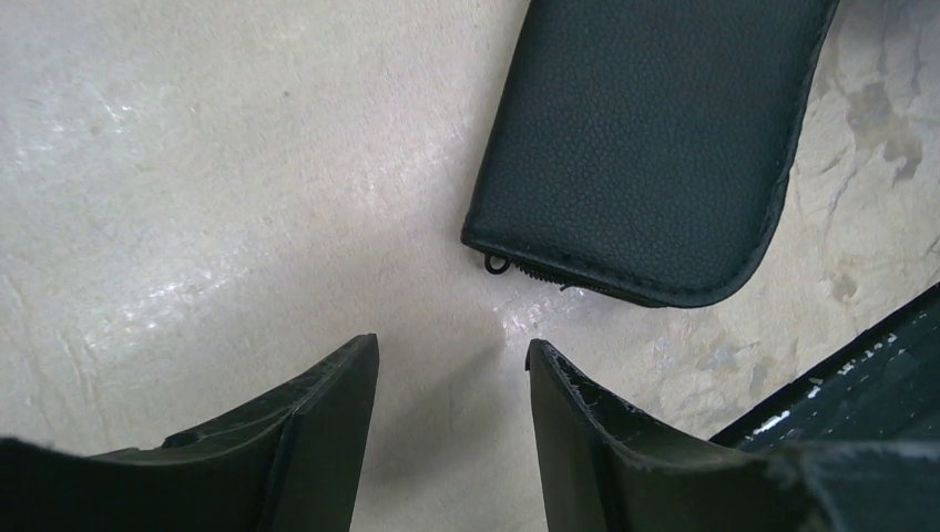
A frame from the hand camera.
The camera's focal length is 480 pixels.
Question: Estimate how much forward motion is left before the fingertips come level with the black case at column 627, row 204. Measure in cm. Just the number.
Answer: 3.0

Question: Does the direction the gripper faces take it within 5 cm of the black case? (yes/no)
Answer: No.

